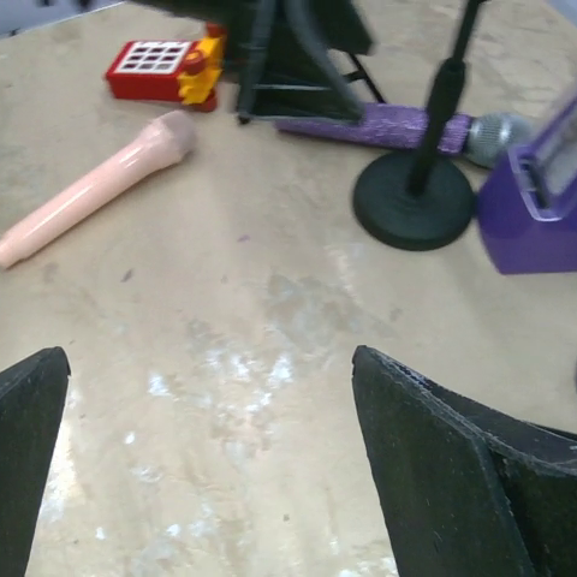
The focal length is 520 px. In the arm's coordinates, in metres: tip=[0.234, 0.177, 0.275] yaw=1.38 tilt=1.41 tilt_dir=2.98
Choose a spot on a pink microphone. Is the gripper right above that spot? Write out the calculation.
Pink microphone: at (162, 144)
Where the gripper would land: (252, 540)
Offset right in the picture ≈ -0.070 m
Offset up in the picture ≈ 0.343 m
Picture right, in the arm's axes = (cos(yaw), sin(yaw)) = (cos(1.38), sin(1.38)) = (0.190, 0.982)
Picture up, in the arm's axes = (-sin(yaw), cos(yaw)) = (-0.982, 0.190)
Move = offset right · picture right + offset up · picture up = -0.070 · (0.190, 0.982) + 0.343 · (-0.982, 0.190) = (-0.350, -0.004) m
New position = tip + move = (0.234, 0.177) + (-0.350, -0.004) = (-0.116, 0.173) m
Distance to move = √((-0.350)² + (-0.004)²) = 0.350 m
Lined up (within 0.02 m)? 0.350 ≥ 0.02, so no
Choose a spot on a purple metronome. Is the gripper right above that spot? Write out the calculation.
Purple metronome: at (576, 189)
Where the gripper would land: (252, 540)
Offset right in the picture ≈ 0.245 m
Offset up in the picture ≈ 0.209 m
Picture right, in the arm's axes = (cos(yaw), sin(yaw)) = (cos(1.38), sin(1.38)) = (0.190, 0.982)
Picture up, in the arm's axes = (-sin(yaw), cos(yaw)) = (-0.982, 0.190)
Move = offset right · picture right + offset up · picture up = 0.245 · (0.190, 0.982) + 0.209 · (-0.982, 0.190) = (-0.159, 0.280) m
New position = tip + move = (0.234, 0.177) + (-0.159, 0.280) = (0.075, 0.457) m
Distance to move = √((-0.159)² + 0.280²) = 0.322 m
Lined up (within 0.02 m)? 0.322 ≥ 0.02, so no
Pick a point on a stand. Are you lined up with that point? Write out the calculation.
Stand: at (414, 197)
Where the gripper would land: (252, 540)
Offset right in the picture ≈ 0.158 m
Offset up in the picture ≈ 0.274 m
Picture right, in the arm's axes = (cos(yaw), sin(yaw)) = (cos(1.38), sin(1.38)) = (0.190, 0.982)
Picture up, in the arm's axes = (-sin(yaw), cos(yaw)) = (-0.982, 0.190)
Move = offset right · picture right + offset up · picture up = 0.158 · (0.190, 0.982) + 0.274 · (-0.982, 0.190) = (-0.239, 0.207) m
New position = tip + move = (0.234, 0.177) + (-0.239, 0.207) = (-0.005, 0.384) m
Distance to move = √((-0.239)² + 0.207²) = 0.316 m
Lined up (within 0.02 m)? 0.316 ≥ 0.02, so no
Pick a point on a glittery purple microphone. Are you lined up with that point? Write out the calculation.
Glittery purple microphone: at (481, 137)
Where the gripper would land: (252, 540)
Offset right in the picture ≈ 0.222 m
Offset up in the picture ≈ 0.320 m
Picture right, in the arm's axes = (cos(yaw), sin(yaw)) = (cos(1.38), sin(1.38)) = (0.190, 0.982)
Picture up, in the arm's axes = (-sin(yaw), cos(yaw)) = (-0.982, 0.190)
Move = offset right · picture right + offset up · picture up = 0.222 · (0.190, 0.982) + 0.320 · (-0.982, 0.190) = (-0.272, 0.279) m
New position = tip + move = (0.234, 0.177) + (-0.272, 0.279) = (-0.038, 0.456) m
Distance to move = √((-0.272)² + 0.279²) = 0.390 m
Lined up (within 0.02 m)? 0.390 ≥ 0.02, so no
